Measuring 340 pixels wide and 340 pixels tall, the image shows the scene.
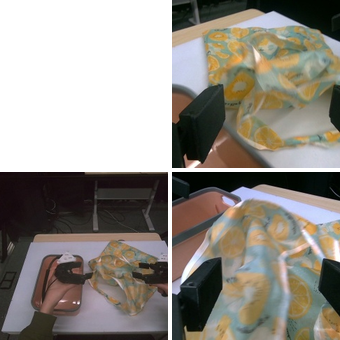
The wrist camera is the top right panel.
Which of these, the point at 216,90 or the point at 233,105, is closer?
the point at 216,90

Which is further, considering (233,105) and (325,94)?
(325,94)

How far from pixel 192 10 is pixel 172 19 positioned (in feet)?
1.042

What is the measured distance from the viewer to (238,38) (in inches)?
15.83

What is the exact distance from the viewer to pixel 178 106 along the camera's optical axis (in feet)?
0.641

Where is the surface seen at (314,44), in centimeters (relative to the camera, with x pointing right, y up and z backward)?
(16.8, 11.3, -42.6)

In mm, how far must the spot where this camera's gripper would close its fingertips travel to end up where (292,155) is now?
149

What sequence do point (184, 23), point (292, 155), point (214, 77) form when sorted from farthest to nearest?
point (184, 23) > point (214, 77) > point (292, 155)

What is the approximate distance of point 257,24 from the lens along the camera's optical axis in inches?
19.44

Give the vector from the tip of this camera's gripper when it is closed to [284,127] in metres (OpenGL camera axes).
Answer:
(0.032, -0.064, -0.133)

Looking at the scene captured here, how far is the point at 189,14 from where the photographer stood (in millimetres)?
1954

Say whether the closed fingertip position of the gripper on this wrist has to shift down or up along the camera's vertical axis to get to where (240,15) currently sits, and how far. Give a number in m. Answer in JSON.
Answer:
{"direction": "up", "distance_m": 0.257}

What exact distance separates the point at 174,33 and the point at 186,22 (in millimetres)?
1640

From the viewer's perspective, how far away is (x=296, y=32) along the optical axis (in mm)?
455

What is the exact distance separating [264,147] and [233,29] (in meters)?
0.319

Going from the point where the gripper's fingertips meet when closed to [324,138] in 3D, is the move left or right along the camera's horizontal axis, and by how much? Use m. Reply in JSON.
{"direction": "right", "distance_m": 0.096}

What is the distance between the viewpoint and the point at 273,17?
21.66 inches

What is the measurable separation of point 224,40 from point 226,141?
0.281 metres

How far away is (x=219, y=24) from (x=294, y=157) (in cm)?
44.7

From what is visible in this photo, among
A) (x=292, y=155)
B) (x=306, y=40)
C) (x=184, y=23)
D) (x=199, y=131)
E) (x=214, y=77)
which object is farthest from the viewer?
(x=184, y=23)

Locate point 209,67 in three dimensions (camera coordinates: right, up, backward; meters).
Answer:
(-0.095, 0.034, -0.316)

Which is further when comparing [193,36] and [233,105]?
[193,36]

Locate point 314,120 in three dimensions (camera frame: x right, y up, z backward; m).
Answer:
(0.104, -0.064, -0.263)

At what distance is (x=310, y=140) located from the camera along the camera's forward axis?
0.235 metres

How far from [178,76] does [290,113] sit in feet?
0.740

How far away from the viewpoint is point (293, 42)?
397 millimetres

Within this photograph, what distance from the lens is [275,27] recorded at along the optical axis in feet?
1.624
